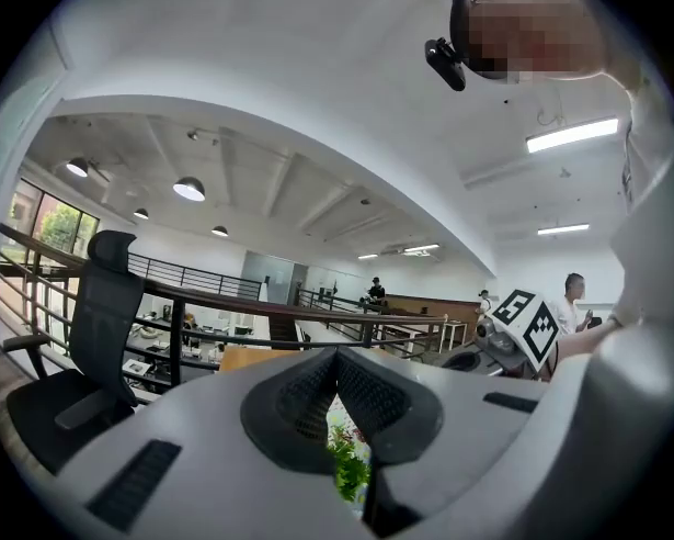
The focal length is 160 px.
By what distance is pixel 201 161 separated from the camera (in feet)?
10.05

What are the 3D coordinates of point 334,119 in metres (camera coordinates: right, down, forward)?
(-0.015, -1.313, 1.143)

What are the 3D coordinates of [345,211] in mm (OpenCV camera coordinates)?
(264, -1762, 4799)

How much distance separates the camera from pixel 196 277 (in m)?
5.21

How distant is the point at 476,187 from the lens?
2488 mm

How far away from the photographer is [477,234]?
281.1cm

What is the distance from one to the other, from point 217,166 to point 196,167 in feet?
2.33

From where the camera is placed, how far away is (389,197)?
5.206 feet

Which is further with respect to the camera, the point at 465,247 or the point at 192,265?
the point at 192,265

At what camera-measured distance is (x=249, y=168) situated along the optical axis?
11.650 feet

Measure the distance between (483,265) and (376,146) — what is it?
3.47m

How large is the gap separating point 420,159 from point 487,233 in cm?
315.0

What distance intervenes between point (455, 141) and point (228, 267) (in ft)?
24.74

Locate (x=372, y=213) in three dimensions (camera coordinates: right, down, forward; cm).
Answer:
(102.6, -165.0, 464.1)

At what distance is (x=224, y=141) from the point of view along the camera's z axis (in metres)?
2.46

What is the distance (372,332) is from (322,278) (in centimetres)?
608.1

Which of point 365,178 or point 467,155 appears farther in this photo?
point 467,155

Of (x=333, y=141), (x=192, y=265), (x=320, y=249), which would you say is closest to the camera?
(x=333, y=141)

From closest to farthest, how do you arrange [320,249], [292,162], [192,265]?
[292,162] < [192,265] < [320,249]

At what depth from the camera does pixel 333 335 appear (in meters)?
4.03

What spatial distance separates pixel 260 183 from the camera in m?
4.18

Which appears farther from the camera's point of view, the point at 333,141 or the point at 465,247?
the point at 465,247

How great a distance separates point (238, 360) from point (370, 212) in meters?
4.70
